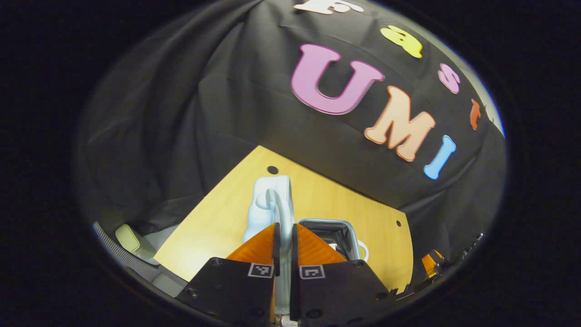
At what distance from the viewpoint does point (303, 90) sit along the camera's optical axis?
0.495 m

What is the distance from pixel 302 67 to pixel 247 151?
567 millimetres

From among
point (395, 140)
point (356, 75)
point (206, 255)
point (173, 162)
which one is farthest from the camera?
point (173, 162)

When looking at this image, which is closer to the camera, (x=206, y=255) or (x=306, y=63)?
(x=206, y=255)

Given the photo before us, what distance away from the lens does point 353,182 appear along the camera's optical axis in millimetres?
725

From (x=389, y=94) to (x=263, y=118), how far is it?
1.865ft

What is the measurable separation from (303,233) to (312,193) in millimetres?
507

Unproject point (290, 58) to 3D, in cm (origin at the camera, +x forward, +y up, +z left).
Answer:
(41.7, 47.4, -0.2)

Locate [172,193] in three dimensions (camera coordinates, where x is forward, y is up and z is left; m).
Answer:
(0.672, -0.190, 0.733)

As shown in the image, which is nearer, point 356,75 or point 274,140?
point 356,75

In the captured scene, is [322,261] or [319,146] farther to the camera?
[319,146]

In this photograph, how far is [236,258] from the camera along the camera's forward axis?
0.259ft

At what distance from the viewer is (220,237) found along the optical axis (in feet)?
1.086

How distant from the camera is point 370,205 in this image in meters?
0.691

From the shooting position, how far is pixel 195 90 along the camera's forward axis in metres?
0.486

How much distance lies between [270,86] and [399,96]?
54.0 centimetres

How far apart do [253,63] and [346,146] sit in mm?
585

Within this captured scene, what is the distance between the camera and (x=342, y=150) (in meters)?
0.630

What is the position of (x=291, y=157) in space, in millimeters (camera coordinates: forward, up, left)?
(742, 50, -4)

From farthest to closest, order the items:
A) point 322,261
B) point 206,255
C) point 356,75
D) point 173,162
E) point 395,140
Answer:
1. point 173,162
2. point 395,140
3. point 356,75
4. point 206,255
5. point 322,261

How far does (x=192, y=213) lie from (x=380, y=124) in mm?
780

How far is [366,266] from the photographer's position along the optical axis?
6.1 cm

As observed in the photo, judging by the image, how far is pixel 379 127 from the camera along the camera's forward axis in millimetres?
511
